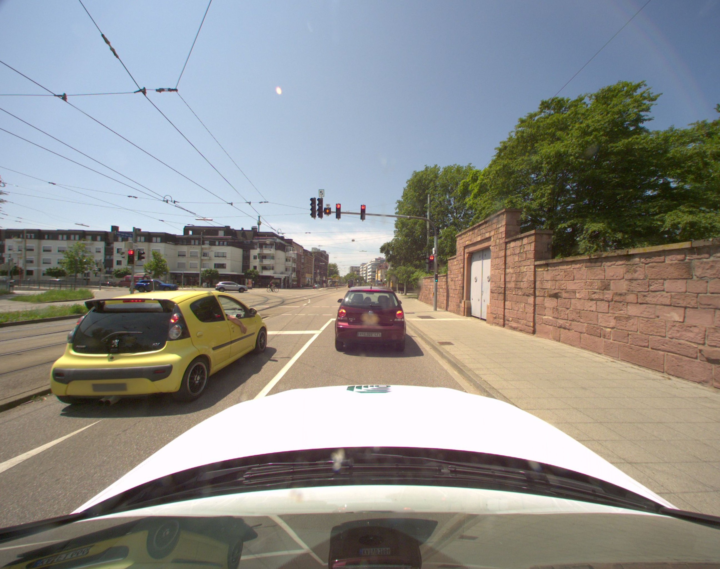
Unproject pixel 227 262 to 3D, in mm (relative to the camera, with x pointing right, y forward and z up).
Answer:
(-33504, 65858, 4838)

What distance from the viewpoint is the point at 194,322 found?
3.72m

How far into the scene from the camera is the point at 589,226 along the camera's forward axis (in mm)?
11314

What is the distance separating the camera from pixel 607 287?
202 inches

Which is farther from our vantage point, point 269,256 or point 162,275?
point 269,256

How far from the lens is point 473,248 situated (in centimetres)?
1165

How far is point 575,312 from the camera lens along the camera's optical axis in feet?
19.4

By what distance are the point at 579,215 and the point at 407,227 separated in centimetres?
1322

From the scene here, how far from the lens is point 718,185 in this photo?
12918 millimetres

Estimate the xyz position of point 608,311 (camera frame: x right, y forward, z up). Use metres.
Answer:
(4.60, 5.09, -0.54)

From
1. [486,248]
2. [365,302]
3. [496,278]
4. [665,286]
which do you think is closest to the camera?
[665,286]

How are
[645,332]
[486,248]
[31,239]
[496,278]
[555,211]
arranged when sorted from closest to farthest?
[645,332], [496,278], [486,248], [555,211], [31,239]

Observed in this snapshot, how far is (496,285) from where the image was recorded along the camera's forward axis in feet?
30.5

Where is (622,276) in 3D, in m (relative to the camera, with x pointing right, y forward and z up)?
(4.62, 4.85, 0.11)

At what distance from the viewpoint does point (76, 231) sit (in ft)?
205

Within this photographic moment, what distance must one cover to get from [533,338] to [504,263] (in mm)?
2885

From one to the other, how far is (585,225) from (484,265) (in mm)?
5136

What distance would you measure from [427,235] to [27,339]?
24.0 metres

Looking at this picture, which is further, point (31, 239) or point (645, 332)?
point (31, 239)

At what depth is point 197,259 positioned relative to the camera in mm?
65365

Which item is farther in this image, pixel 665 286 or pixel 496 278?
pixel 496 278

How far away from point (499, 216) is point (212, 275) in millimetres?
64601

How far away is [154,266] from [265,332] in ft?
201
